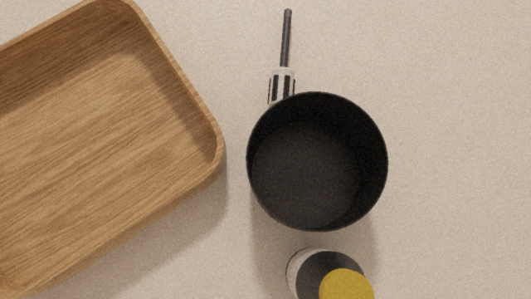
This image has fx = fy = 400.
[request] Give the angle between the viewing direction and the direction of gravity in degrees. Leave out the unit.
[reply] 13
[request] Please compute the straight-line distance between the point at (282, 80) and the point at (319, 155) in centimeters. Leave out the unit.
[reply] 8.3
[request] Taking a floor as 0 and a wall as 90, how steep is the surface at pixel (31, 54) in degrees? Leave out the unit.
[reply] 90
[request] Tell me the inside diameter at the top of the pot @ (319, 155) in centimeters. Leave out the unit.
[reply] 11.3
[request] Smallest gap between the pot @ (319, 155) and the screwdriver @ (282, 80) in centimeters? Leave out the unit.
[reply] 0.9
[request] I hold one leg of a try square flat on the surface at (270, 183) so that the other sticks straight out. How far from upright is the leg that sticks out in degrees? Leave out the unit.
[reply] 0
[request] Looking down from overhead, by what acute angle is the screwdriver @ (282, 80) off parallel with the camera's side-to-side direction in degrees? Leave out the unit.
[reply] 85
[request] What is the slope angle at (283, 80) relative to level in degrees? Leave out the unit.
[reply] 7
